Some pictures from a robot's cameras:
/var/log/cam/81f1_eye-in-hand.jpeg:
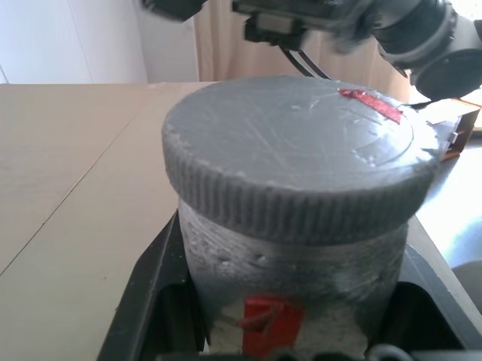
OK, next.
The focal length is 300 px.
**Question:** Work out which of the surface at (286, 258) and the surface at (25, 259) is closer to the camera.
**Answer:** The surface at (286, 258)

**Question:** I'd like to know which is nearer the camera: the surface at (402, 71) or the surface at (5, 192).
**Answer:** The surface at (402, 71)

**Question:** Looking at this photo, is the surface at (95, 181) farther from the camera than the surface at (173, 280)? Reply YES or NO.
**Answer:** YES

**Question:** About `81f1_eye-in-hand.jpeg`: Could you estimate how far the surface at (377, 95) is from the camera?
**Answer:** 2.6 inches

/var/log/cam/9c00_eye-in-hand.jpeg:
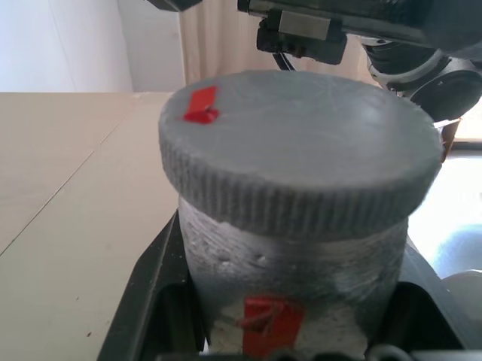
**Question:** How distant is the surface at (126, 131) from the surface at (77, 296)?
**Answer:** 13.1 inches

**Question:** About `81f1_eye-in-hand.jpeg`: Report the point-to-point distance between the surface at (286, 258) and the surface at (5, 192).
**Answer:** 16.2 inches

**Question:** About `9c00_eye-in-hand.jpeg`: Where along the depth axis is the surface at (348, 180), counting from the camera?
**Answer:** 2.0 inches

